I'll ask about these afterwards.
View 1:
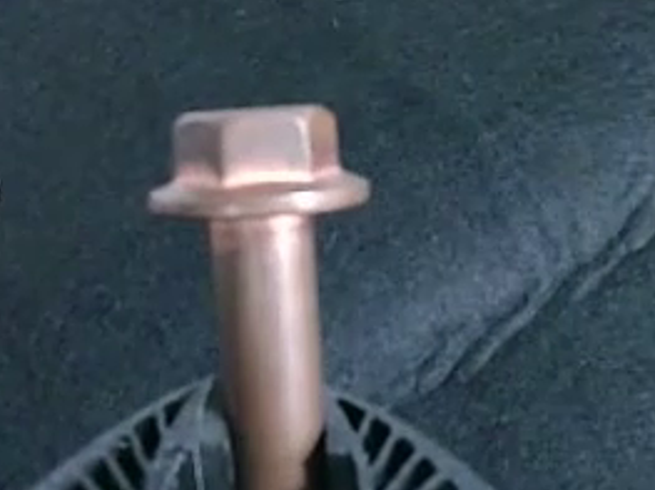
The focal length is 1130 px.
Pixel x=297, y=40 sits 0.339 metres from the camera.
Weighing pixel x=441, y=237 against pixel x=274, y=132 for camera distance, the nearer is pixel x=274, y=132.
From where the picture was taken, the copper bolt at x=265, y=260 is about 0.114 metres away.
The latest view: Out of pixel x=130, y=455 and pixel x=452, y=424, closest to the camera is pixel x=130, y=455.
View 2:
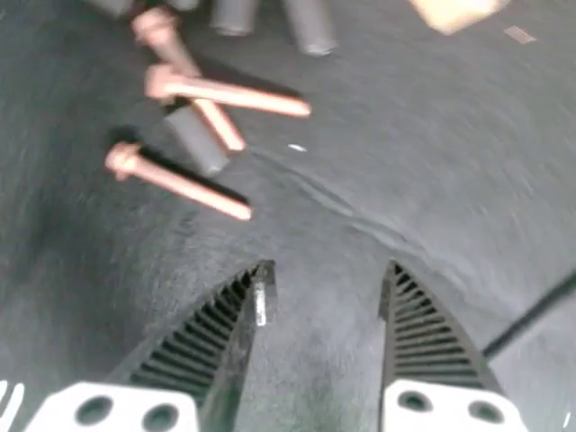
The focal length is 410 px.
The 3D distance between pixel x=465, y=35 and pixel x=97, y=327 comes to 0.271 metres.
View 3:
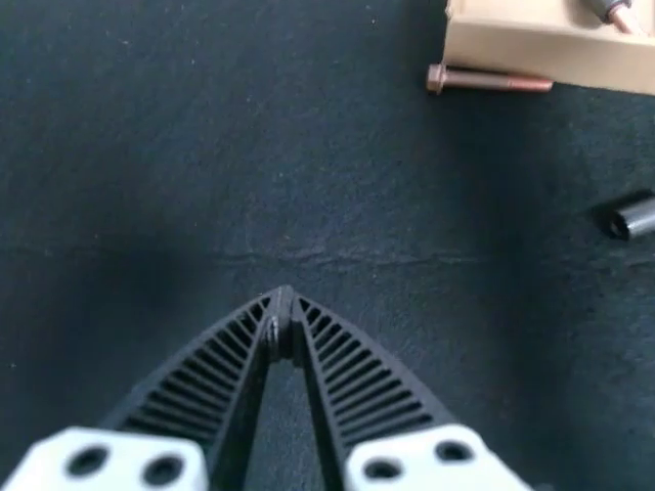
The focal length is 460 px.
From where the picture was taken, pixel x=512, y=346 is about 0.242 metres away.
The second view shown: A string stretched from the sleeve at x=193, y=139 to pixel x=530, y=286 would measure 0.220 metres.
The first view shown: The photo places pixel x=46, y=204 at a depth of 0.307 metres.
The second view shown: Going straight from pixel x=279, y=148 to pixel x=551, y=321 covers 0.203 metres.
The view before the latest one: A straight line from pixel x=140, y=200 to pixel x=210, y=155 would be 0.055 metres long.
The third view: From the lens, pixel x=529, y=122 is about 0.281 metres away.
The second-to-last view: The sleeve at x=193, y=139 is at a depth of 0.211 metres.
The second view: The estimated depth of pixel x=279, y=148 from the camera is 0.233 metres.
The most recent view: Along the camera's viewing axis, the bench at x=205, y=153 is 0.286 metres out.
